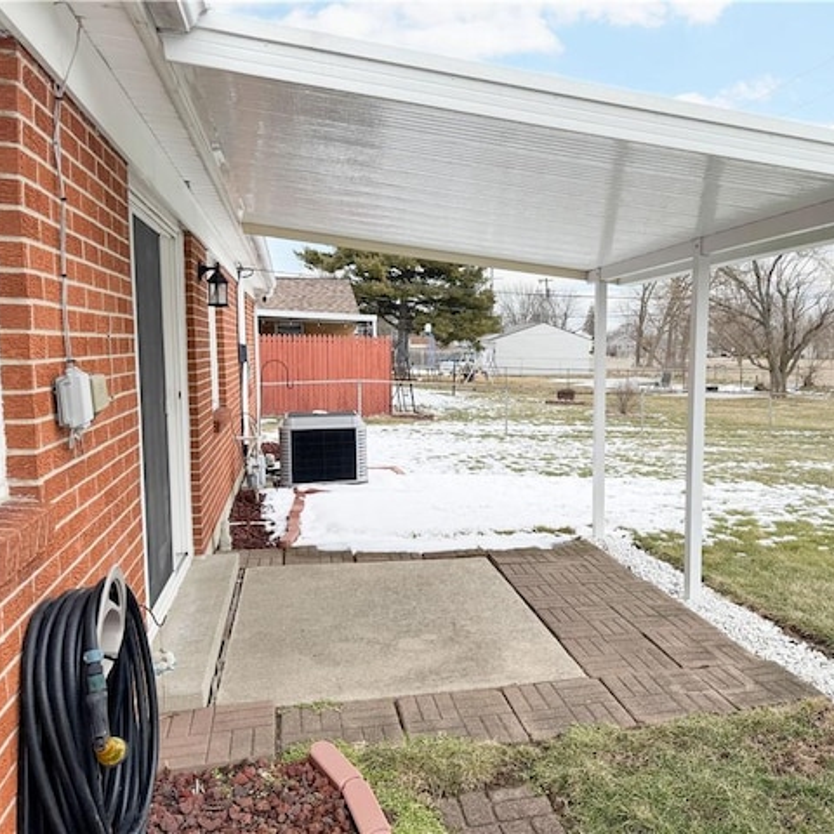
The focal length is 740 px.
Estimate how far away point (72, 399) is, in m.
2.004
